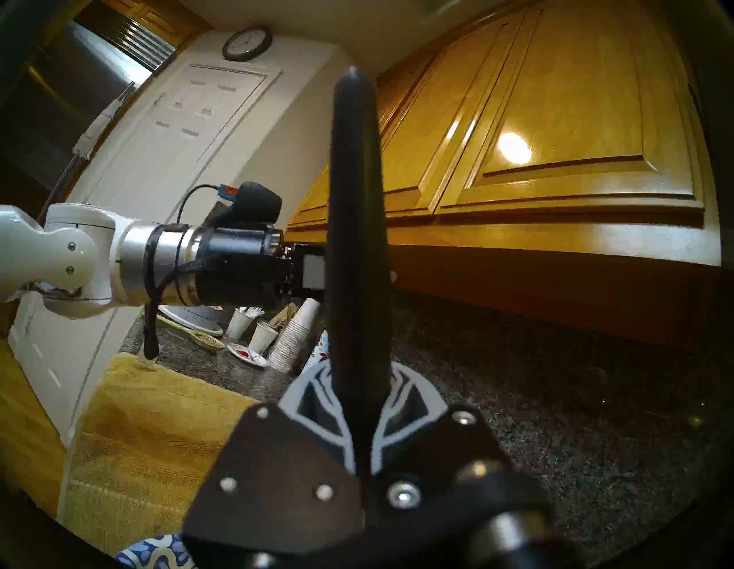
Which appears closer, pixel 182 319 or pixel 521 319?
pixel 521 319

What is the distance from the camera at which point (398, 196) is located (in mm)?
658

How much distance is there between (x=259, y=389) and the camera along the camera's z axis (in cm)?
71.1

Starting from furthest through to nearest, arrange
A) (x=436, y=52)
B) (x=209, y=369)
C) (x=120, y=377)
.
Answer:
(x=436, y=52)
(x=209, y=369)
(x=120, y=377)

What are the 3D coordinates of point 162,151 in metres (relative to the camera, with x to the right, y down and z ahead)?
(-0.987, -0.647, 1.227)

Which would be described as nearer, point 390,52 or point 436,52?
point 436,52

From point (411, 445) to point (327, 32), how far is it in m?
1.821

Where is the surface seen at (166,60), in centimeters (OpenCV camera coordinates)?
(-124.7, -141.5, 142.1)

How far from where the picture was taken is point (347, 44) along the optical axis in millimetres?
1304

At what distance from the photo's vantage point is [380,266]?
84mm

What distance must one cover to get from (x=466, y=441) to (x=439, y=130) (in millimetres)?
760

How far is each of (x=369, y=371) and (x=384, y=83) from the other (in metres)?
1.674

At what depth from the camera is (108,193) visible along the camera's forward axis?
1.209 m

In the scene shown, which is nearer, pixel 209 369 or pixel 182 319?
pixel 209 369

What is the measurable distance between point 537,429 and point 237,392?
0.634 m

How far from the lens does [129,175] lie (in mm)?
1218

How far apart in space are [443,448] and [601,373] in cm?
56.9

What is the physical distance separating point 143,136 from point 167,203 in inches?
21.53

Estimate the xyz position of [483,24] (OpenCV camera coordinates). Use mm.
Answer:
(453, -963, 854)

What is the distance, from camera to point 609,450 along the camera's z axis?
1.193 feet

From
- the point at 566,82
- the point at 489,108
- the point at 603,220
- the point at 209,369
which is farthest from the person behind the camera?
the point at 209,369

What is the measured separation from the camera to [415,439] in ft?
0.229

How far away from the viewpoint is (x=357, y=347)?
0.272ft
